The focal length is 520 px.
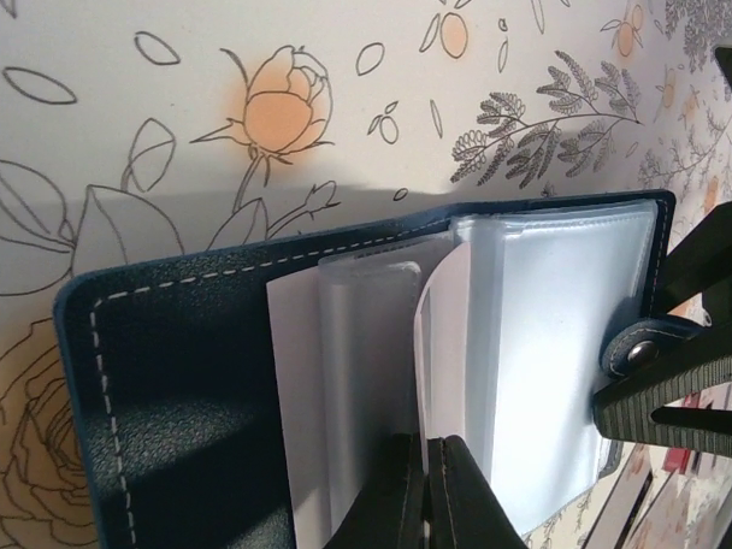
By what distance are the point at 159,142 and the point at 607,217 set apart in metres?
0.107

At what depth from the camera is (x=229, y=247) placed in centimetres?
8.8

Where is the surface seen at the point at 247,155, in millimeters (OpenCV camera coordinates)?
(-19, -19, 87)

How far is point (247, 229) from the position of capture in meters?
0.090

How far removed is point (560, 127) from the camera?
148 millimetres

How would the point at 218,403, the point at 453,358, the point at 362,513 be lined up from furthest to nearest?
the point at 453,358
the point at 218,403
the point at 362,513

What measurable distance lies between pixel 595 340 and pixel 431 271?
2.37 inches

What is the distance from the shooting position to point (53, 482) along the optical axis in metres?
0.077

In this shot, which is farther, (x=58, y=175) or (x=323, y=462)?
(x=323, y=462)

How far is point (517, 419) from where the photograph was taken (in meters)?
0.134

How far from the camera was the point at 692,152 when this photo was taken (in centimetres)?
22.8

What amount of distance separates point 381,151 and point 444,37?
3.0 cm

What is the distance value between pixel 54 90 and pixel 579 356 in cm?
12.9

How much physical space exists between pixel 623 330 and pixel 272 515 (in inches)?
4.22

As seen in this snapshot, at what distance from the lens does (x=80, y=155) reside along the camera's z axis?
0.236ft

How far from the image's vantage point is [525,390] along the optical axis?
0.436ft

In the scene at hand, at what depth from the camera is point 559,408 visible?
141mm

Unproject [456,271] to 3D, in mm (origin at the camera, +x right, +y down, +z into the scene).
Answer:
(21, -1, 120)

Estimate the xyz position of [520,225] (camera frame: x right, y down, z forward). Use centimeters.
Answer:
(3.7, -1.2, 12.1)

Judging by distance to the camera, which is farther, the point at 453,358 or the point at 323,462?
the point at 453,358

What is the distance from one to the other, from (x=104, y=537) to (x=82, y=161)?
52 mm

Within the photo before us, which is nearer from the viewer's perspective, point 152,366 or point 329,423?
point 152,366

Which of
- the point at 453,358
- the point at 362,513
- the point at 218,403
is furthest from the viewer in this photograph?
the point at 453,358
